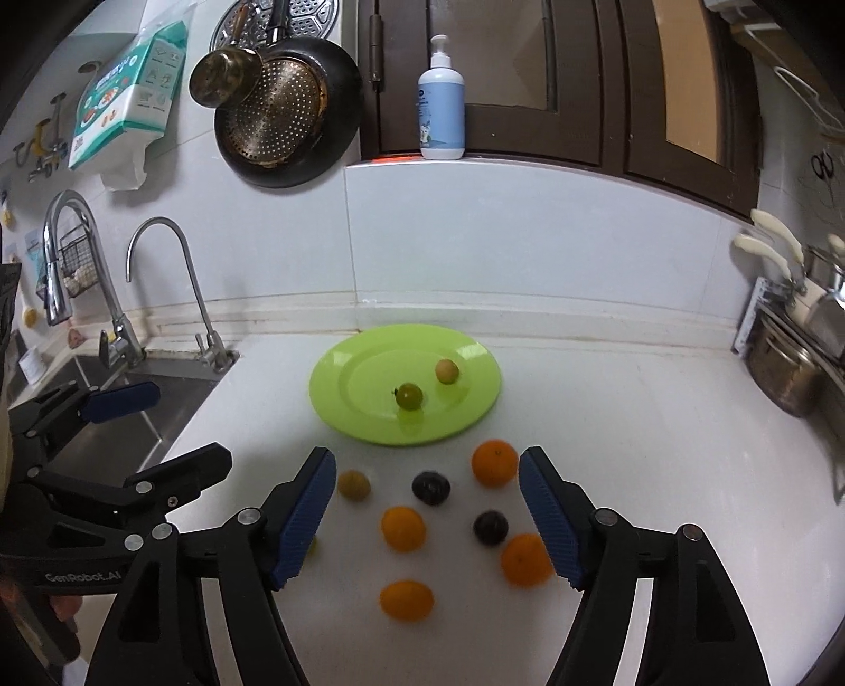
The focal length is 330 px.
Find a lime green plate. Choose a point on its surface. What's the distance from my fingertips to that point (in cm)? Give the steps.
Where the fingertips would meet: pixel (429, 452), depth ≈ 12.9 cm
Lime green plate: pixel (359, 417), depth ≈ 32.4 cm
Forward = object depth − fingertip depth = 32.4 − 12.9 = 19.5 cm
Right of the fingertips ≈ -7.0 cm
Down from the fingertips ≈ 1.9 cm
Total distance = √(forward² + right² + down²) = √(19.5² + (-7.0)² + 1.9²) = 20.8 cm
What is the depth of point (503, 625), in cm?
16.3
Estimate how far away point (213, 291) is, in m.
0.477
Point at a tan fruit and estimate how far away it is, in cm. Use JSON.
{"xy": [447, 371], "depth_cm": 36.4}
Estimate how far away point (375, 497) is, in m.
0.258
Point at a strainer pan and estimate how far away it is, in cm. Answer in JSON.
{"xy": [285, 116], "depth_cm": 28.1}
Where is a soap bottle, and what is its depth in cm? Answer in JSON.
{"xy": [441, 101], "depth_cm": 30.5}
